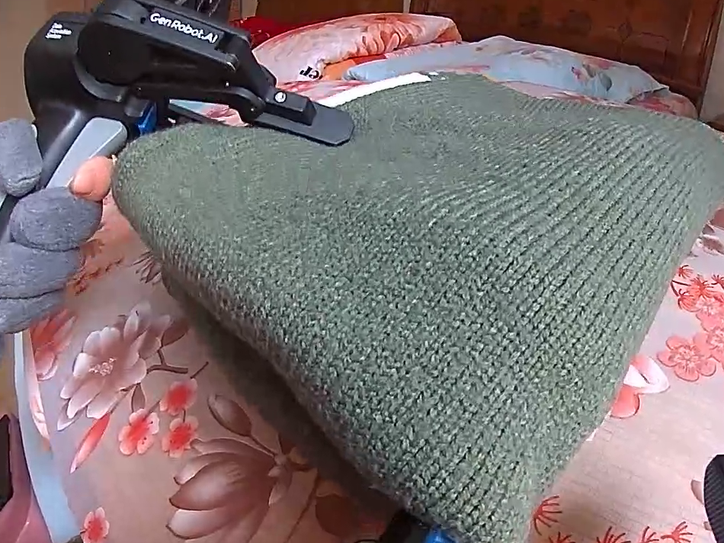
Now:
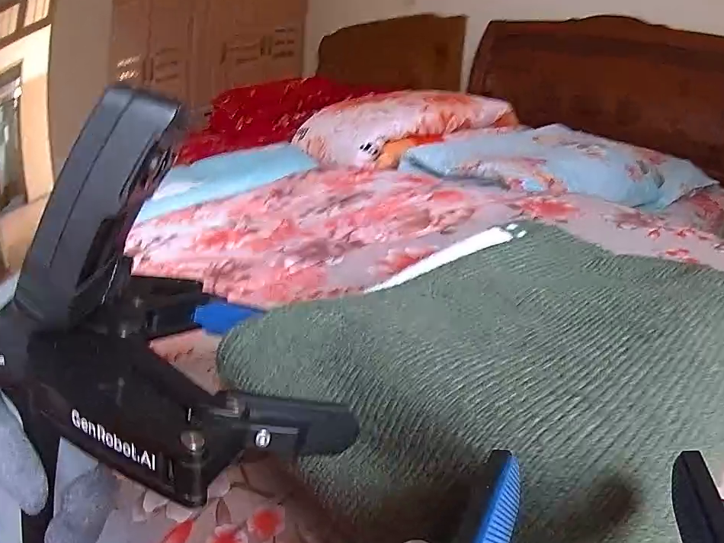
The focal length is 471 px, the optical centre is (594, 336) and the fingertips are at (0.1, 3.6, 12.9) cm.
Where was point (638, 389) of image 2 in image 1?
[576, 197]
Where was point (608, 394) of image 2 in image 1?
[541, 199]
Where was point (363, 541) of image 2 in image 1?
[270, 396]
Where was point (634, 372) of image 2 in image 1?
[570, 180]
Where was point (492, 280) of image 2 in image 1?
[415, 112]
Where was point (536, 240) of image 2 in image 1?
[459, 82]
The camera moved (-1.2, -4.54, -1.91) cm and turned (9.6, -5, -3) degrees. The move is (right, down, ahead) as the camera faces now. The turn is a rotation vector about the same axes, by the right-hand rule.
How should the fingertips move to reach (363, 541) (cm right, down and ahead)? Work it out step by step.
Same point in image 1: (270, 396)
Lens distortion: too large to triangulate
Depth by eye ≈ 13.4 cm
Right of the camera ≈ -7.8 cm
Down from the camera ≈ 6.9 cm
From the fingertips = (right, down, depth) - fingertips = (-7.8, 6.9, 13.4) - (0.1, 3.6, 12.9) = (-7.9, 3.3, 0.5) cm
Between the fingers? no
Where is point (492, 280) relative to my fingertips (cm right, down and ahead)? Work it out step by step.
Same point in image 1: (415, 112)
Lens distortion: too large to triangulate
Depth by eye ≈ 23.6 cm
Right of the camera = (x - centre x) × depth / focal length = (492 - 594) × 23.6 / 471 = -5.1 cm
Down from the camera = (y - centre y) × depth / focal length = (280 - 336) × 23.6 / 471 = -2.8 cm
From the fingertips = (right, down, depth) - fingertips = (-5.1, -2.8, 23.6) - (0.1, 3.6, 12.9) = (-5.2, -6.4, 10.7) cm
Between the fingers? no
